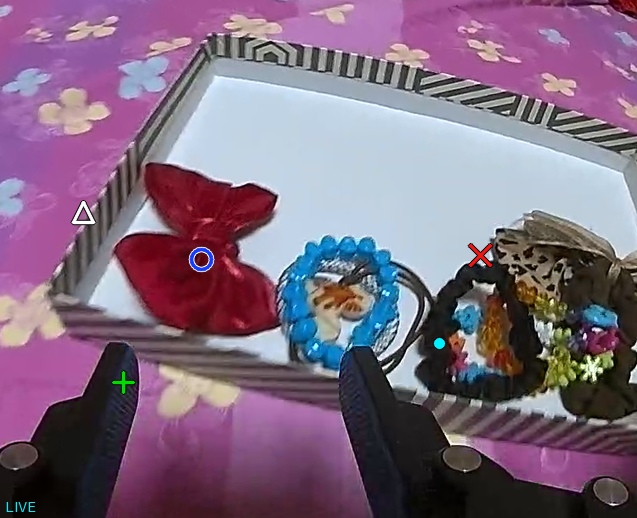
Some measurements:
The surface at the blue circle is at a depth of 9.0 inches.
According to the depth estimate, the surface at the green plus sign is 4.1 inches from the camera.
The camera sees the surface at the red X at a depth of 11.2 inches.
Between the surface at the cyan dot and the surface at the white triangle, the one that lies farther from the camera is the surface at the white triangle.
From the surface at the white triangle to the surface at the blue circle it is 3.6 inches.
